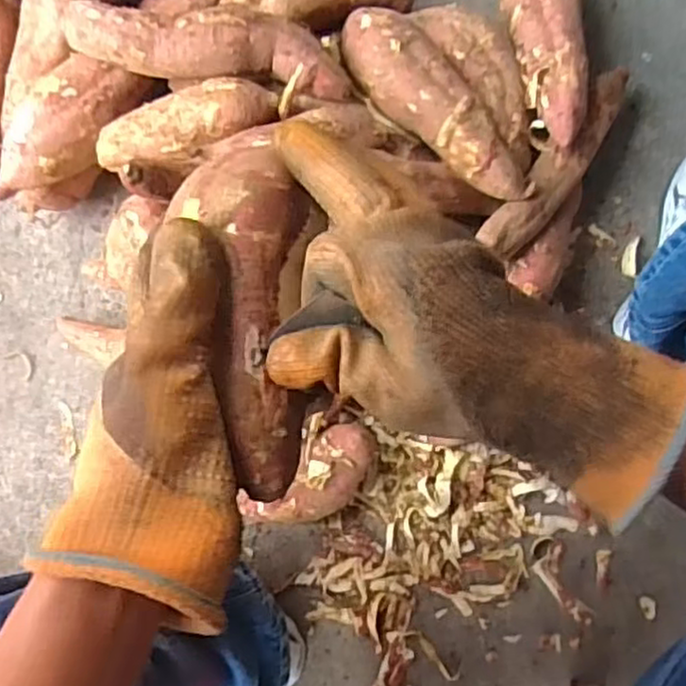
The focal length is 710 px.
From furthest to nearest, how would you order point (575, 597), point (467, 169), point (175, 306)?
point (575, 597)
point (467, 169)
point (175, 306)

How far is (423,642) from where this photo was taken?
0.743 m

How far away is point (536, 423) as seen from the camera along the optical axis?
267 millimetres

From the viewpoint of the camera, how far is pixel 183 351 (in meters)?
0.263

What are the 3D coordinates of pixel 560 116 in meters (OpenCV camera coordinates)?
(0.200, -0.206, 0.655)

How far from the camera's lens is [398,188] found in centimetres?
32.0

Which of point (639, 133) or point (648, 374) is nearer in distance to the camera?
point (648, 374)

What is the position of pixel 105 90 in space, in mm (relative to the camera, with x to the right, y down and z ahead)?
(-223, -237, 703)

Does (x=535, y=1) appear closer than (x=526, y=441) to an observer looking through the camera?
No

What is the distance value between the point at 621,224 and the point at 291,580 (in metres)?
0.533

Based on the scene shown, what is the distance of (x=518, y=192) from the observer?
0.650 m

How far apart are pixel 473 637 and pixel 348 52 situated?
0.615 meters

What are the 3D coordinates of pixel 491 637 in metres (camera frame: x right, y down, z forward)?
(0.162, 0.321, 0.743)

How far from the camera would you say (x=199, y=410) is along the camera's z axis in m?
0.271

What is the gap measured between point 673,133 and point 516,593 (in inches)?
20.57

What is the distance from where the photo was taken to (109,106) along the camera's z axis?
0.709m

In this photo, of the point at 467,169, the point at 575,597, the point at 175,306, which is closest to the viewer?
the point at 175,306

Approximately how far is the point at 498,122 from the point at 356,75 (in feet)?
0.470

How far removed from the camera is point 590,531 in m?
0.746

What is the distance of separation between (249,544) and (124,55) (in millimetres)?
496

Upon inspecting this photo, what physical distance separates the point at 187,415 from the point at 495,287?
0.128 m

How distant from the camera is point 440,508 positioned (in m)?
0.740

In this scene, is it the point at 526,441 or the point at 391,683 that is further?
the point at 391,683
